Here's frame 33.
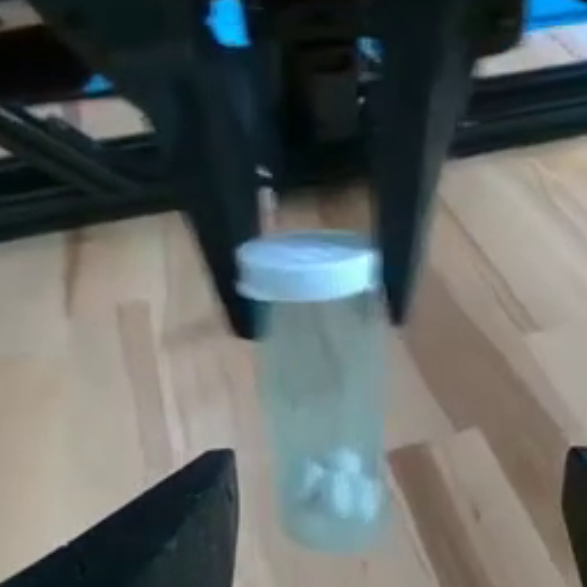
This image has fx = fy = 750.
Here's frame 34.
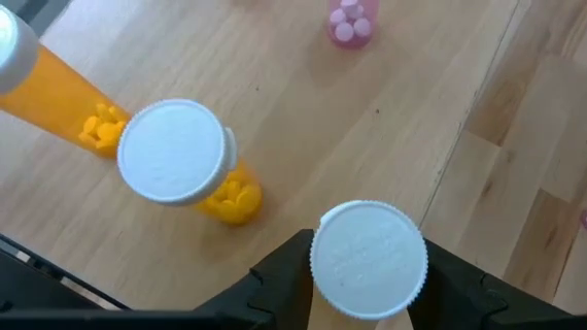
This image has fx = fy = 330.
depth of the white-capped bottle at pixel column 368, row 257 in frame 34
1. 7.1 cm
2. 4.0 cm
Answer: 1.
